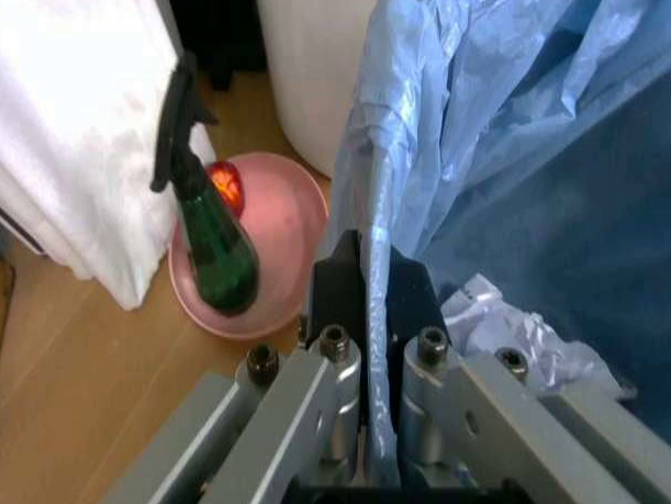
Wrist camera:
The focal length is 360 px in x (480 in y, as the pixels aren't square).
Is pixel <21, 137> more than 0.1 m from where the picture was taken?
yes
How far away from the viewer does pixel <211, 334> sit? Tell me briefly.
Measured from the camera, pixel <211, 334> is 0.480 m away.
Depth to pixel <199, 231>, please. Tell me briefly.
Measured from the camera, pixel <199, 231> is 0.383 m away.
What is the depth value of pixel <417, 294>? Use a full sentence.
In this image, the depth of pixel <417, 294> is roughly 0.109 m.
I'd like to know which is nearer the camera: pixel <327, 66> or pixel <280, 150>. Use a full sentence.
For pixel <327, 66> versus pixel <280, 150>, closer to the camera is pixel <327, 66>.
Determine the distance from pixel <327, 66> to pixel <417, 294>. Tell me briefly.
The distance of pixel <327, 66> from pixel <417, 294> is about 0.381 m.
